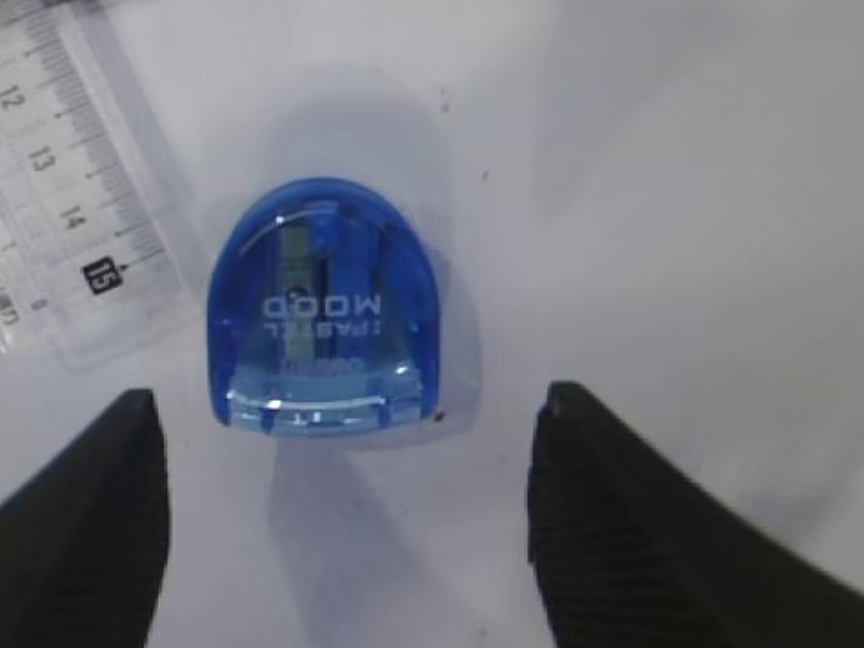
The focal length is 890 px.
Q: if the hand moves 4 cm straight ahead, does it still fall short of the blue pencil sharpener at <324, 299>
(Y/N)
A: N
